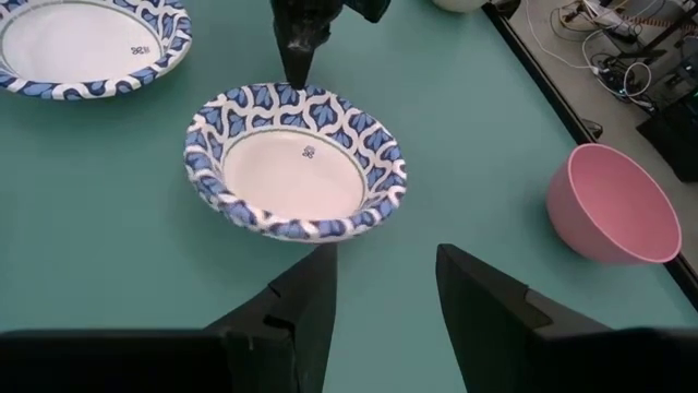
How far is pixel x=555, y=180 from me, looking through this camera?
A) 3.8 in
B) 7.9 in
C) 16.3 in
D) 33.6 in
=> C) 16.3 in
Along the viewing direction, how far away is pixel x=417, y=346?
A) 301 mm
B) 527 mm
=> A) 301 mm
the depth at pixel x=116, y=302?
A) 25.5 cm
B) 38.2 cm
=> A) 25.5 cm
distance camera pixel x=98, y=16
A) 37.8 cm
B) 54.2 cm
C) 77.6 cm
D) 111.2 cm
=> A) 37.8 cm
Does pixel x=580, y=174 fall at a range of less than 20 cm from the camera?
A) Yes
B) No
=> B) No
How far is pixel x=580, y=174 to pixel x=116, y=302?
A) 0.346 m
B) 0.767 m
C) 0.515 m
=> C) 0.515 m
